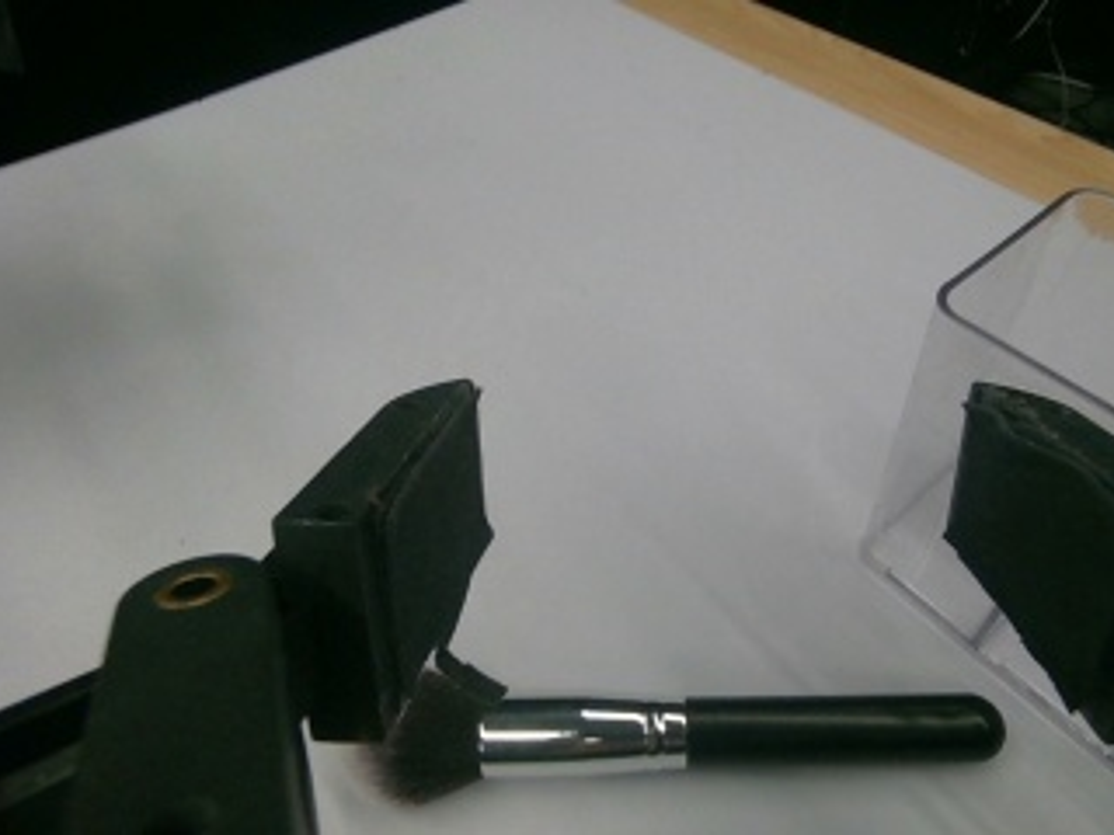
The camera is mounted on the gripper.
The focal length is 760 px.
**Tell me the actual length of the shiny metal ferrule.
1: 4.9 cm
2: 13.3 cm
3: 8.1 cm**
1

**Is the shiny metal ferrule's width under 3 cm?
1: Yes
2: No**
1

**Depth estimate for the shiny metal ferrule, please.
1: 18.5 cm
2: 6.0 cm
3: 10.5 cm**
1

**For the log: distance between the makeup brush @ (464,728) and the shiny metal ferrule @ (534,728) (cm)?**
1.8 cm.

